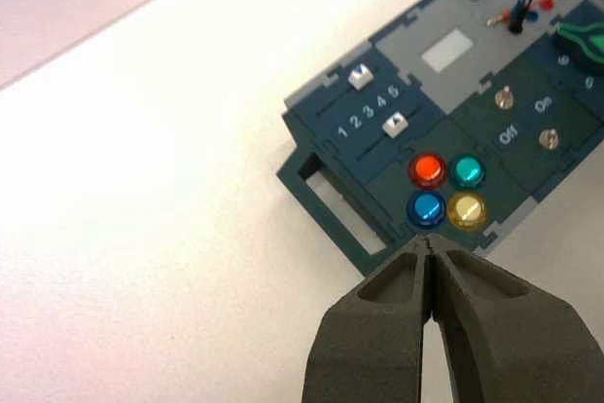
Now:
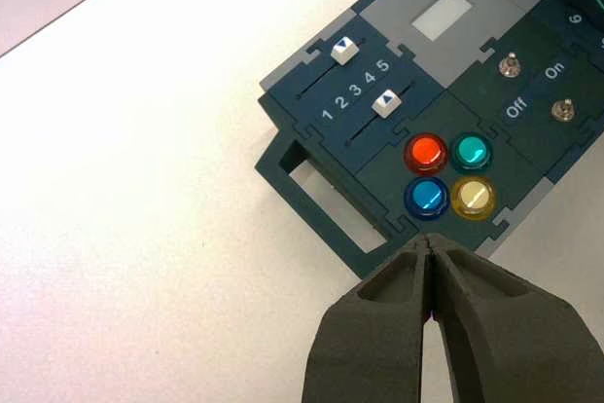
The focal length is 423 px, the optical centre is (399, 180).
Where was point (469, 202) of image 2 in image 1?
[463, 215]
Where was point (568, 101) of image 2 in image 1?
[553, 132]
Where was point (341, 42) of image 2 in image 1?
[358, 69]
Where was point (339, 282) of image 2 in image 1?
[343, 281]
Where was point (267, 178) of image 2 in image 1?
[287, 185]
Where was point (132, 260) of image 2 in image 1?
[154, 253]
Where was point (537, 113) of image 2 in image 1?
[526, 140]
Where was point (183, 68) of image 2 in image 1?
[210, 82]
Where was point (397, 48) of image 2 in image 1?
[406, 77]
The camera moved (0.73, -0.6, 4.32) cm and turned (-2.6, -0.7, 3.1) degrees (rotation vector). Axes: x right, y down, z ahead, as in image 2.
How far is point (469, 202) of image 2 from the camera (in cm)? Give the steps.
Same point in image 1: (463, 215)
Lens distortion: small
Corrected for the turn = (463, 215) rotated by (2.6, 0.7, -3.1) degrees = (469, 192)
Shift in y = 192 - 202 = -10 px
Pixels from centre = 192 - 180 = 12 px
Depth = (focal length · move down - pixels from centre · move ahead) / shift = (423 · (-0.6) - 12 · 4.32) / (-10) = (-253.8 - 51.84) / (-10) = -305.64 / (-10) = 30.6 cm
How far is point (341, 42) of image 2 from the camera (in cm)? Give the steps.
Same point in image 1: (358, 69)
Lens distortion: small
Corrected for the turn = (358, 69) rotated by (2.6, 0.7, -3.1) degrees = (356, 51)
Shift in x = 356 - 341 = 15 px
Pixels from centre = 356 - 399 = -43 px
Depth = (focal length · move right - pixels from centre · move ahead) / shift = (423 · 0.73 - (-43) · 4.32) / 15 = (308.79 - (-185.76)) / 15 = 494.55 / 15 = 33.0 cm
